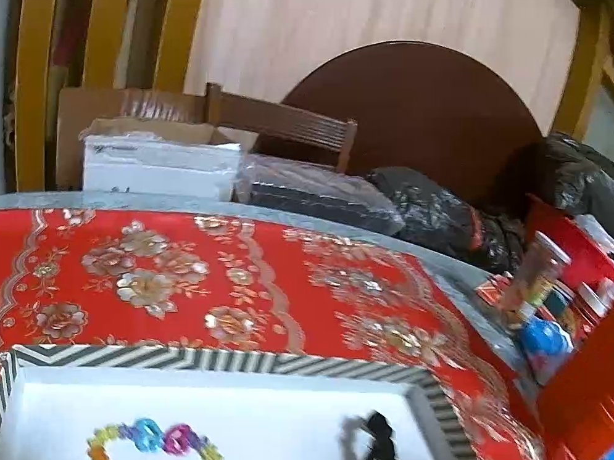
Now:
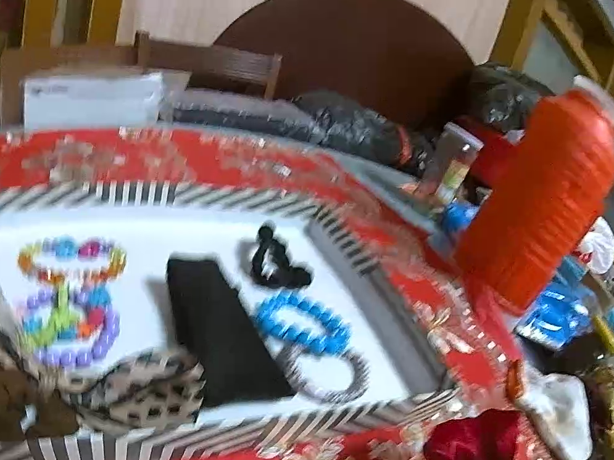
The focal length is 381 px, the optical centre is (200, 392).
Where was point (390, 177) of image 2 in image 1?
[467, 277]
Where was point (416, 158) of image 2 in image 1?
[487, 244]
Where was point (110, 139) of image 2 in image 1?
[186, 230]
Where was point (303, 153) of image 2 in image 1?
[390, 256]
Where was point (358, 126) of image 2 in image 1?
[434, 211]
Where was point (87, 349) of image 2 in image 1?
out of view
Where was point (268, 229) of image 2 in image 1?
[379, 421]
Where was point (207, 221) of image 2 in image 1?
[306, 391]
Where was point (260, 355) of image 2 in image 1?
out of view
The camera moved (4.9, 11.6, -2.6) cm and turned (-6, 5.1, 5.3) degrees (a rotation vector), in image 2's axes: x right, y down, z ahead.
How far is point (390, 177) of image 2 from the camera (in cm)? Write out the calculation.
Match in image 1: (467, 277)
Lens distortion: too large to triangulate
Estimated depth ~ 62.8 cm
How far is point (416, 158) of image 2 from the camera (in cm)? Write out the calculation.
Match in image 1: (487, 244)
Lens distortion: too large to triangulate
Estimated depth ~ 76.9 cm
